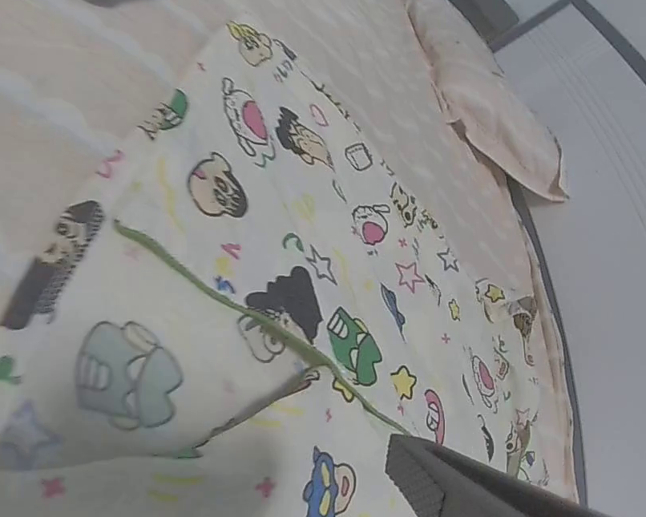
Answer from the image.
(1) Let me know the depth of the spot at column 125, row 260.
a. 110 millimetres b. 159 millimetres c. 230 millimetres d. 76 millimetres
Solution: b
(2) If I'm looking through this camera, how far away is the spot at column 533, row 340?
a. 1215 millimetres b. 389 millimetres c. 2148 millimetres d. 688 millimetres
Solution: d
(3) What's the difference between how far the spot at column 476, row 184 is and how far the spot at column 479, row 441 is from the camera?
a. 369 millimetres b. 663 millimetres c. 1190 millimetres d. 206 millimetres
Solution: a
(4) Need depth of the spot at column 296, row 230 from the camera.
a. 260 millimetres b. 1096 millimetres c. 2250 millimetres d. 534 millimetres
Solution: a
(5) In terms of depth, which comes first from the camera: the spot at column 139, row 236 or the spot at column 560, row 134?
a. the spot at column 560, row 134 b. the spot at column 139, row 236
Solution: b
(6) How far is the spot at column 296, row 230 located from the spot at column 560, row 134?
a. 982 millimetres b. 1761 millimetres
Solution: a
